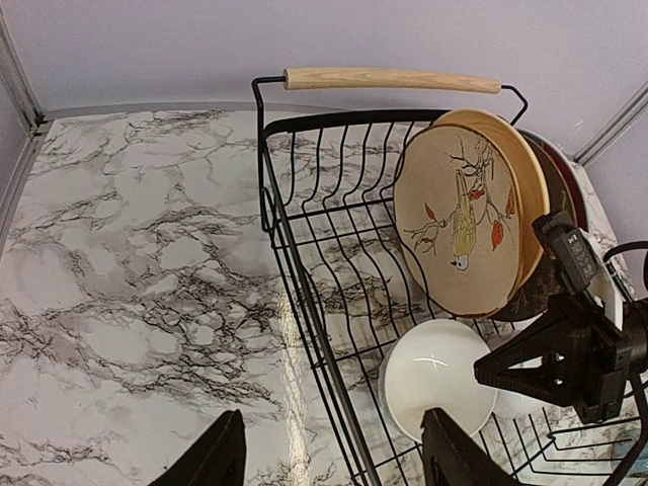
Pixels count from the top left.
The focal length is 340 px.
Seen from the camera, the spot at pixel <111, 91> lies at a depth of 0.433 m.
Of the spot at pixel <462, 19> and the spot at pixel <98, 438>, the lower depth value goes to the spot at pixel <98, 438>.
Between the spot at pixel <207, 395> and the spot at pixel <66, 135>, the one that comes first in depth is the spot at pixel <207, 395>.
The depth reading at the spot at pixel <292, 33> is 0.408 m.
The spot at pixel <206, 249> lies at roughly 0.375 m from the camera.
